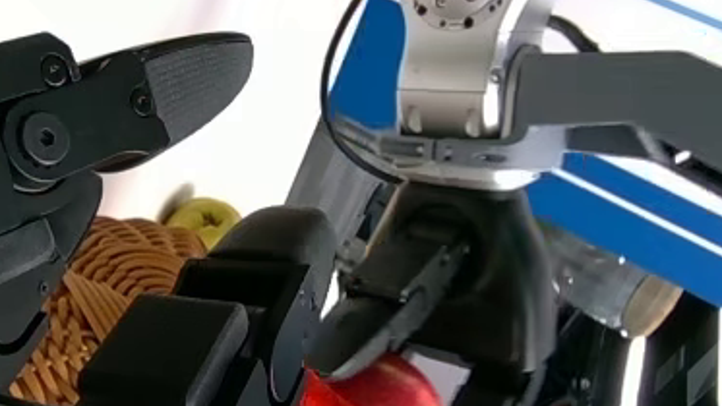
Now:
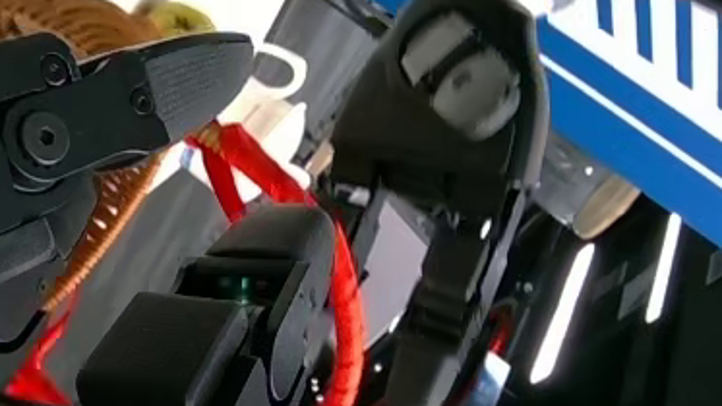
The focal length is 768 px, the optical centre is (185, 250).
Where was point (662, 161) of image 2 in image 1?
[700, 258]
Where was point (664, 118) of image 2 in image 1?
[693, 216]
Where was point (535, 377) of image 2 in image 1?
out of view
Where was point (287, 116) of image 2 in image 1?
hidden
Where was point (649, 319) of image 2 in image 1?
out of view
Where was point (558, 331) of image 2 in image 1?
out of view
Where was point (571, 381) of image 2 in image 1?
out of view
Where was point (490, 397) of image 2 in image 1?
out of view
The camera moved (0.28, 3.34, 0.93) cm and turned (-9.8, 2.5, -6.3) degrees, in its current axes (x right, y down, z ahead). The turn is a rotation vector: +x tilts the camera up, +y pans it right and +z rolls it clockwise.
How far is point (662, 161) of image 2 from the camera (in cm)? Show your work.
Match in image 1: (700, 258)
Lens distortion: too large to triangulate
Depth by eye ≈ 111.1 cm
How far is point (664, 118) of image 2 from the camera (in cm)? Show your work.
Match in image 1: (693, 216)
Lens distortion: too large to triangulate
Depth by eye ≈ 107.7 cm
